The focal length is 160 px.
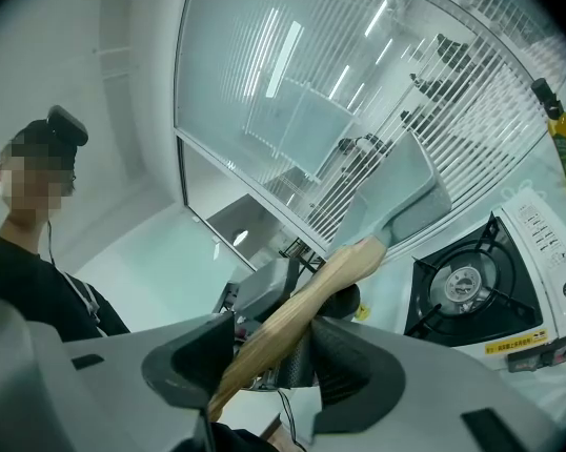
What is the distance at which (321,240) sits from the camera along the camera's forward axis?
849 mm

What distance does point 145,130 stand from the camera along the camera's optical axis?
120.7cm

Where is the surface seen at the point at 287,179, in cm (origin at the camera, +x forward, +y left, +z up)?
(76.9, -2.5, 23.0)

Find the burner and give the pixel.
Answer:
[465,283]

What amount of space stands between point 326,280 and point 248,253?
11.454ft

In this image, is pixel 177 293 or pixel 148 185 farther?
pixel 148 185

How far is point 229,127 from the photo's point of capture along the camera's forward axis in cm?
75.5

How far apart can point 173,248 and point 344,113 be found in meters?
1.712

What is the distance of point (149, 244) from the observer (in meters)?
1.300

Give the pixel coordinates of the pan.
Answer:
(409, 193)

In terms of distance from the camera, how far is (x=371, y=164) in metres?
0.529

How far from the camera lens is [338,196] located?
2.217ft

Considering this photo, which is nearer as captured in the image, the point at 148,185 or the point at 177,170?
the point at 177,170

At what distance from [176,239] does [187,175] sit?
67.5 centimetres

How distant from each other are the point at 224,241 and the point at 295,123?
54.02 inches

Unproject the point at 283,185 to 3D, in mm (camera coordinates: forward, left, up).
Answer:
(801, -4, 207)

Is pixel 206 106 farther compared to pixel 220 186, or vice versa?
pixel 220 186

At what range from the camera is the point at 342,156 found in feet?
1.887

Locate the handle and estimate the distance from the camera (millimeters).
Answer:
(291,310), 85 millimeters

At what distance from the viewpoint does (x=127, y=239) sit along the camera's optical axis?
4.021 feet
